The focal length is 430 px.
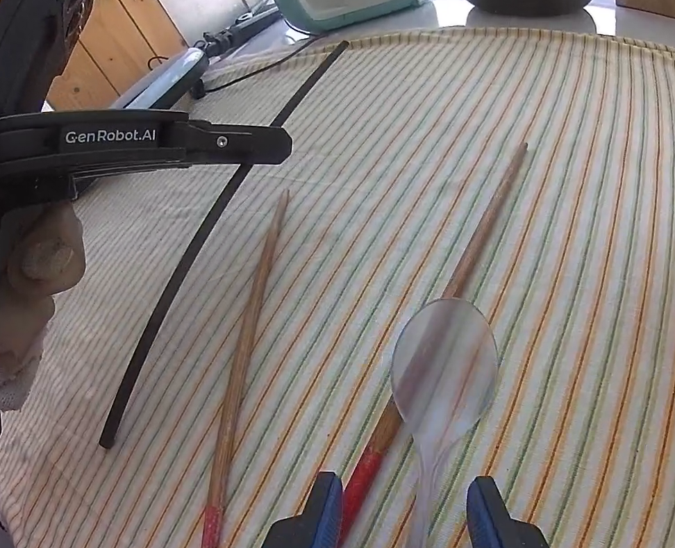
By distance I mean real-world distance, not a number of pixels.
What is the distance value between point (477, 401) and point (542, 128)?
0.169m

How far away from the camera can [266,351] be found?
0.184 meters

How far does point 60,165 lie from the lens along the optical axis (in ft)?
0.368

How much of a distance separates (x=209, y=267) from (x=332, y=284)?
0.271 feet

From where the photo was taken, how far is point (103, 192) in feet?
1.256

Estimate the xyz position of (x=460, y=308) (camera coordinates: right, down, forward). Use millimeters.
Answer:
(48, 13, 162)

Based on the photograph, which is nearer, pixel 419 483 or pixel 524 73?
pixel 419 483

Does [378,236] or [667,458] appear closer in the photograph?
[667,458]

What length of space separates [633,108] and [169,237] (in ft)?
1.012

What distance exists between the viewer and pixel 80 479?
0.181 meters

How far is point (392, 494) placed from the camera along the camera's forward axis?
0.127 metres

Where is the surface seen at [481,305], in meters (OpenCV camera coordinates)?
(0.056, 0.011, 0.160)

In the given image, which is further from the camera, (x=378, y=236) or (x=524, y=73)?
(x=524, y=73)

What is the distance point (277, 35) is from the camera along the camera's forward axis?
0.522 m

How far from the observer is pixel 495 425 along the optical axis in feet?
0.423

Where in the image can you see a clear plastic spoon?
(436, 389)

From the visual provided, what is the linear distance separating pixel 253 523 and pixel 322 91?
30.9 centimetres

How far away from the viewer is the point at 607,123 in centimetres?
20.5
